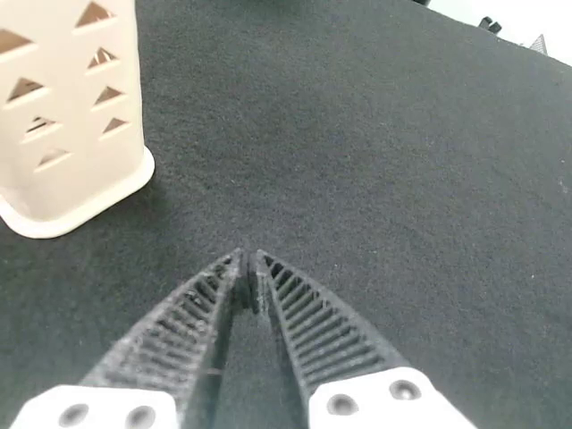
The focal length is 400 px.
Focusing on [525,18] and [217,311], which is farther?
[525,18]

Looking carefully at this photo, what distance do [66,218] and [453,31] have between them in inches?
13.98

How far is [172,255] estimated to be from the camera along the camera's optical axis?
0.192 metres

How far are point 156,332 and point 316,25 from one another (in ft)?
0.968

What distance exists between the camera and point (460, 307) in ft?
0.689

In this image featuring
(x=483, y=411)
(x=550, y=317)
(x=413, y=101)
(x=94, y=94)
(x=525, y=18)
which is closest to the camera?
(x=94, y=94)

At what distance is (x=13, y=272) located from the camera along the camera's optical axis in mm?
173

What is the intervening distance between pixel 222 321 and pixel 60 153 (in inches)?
4.01

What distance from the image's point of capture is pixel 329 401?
0.078m

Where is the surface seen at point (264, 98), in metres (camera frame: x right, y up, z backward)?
(-0.011, 0.072, -0.266)

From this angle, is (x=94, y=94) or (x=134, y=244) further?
(x=134, y=244)

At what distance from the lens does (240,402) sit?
0.163m

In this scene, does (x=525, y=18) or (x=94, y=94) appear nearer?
(x=94, y=94)

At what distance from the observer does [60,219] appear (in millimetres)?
185

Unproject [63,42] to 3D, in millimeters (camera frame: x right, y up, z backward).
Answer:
(-70, 53, -131)

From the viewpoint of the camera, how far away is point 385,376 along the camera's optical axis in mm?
82

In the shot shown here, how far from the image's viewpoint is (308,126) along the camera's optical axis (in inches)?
10.27

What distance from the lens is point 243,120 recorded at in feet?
0.826

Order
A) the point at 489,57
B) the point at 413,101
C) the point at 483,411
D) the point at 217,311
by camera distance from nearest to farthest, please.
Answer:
the point at 217,311
the point at 483,411
the point at 413,101
the point at 489,57

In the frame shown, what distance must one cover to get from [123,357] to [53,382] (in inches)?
3.52

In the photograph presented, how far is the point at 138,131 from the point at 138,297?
75mm

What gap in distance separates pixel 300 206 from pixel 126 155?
9.3cm

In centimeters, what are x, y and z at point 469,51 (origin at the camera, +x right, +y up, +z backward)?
(16.5, 13.7, -35.7)
